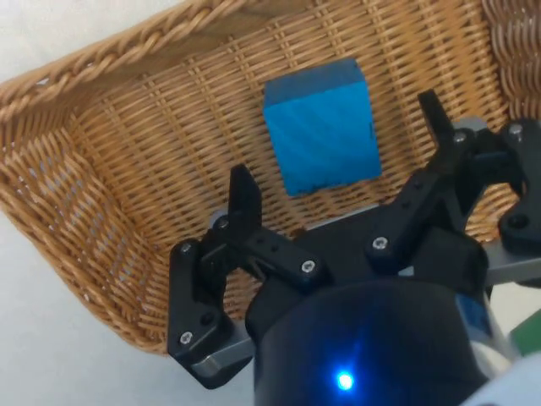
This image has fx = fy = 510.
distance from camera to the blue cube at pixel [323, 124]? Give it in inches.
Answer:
9.8 in
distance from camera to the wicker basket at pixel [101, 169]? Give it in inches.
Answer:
12.6 in
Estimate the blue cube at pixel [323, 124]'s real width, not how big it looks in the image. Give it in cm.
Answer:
5.0 cm
